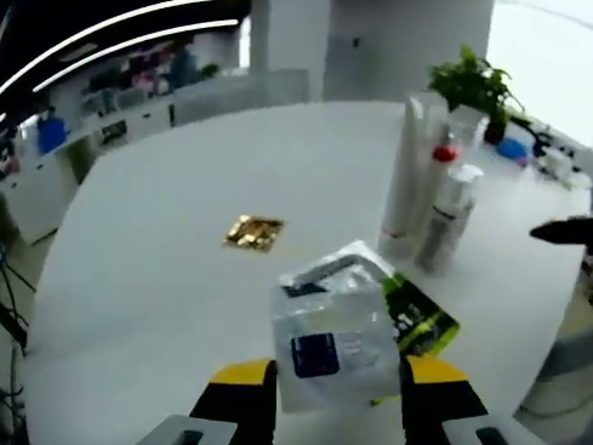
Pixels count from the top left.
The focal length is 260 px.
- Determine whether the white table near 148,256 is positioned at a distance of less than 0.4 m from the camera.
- yes
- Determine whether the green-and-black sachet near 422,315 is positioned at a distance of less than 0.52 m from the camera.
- yes
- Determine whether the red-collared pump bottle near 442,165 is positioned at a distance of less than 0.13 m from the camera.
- no
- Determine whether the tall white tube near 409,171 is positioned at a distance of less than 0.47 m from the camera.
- yes
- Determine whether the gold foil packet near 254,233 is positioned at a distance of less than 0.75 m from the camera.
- yes
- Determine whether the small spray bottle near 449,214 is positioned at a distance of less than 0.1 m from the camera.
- no
